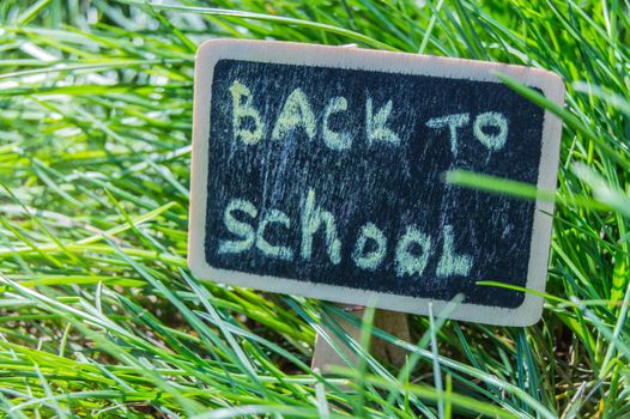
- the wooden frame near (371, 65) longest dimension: 8.8 cm
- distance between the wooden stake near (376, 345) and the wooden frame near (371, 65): 7.7 cm
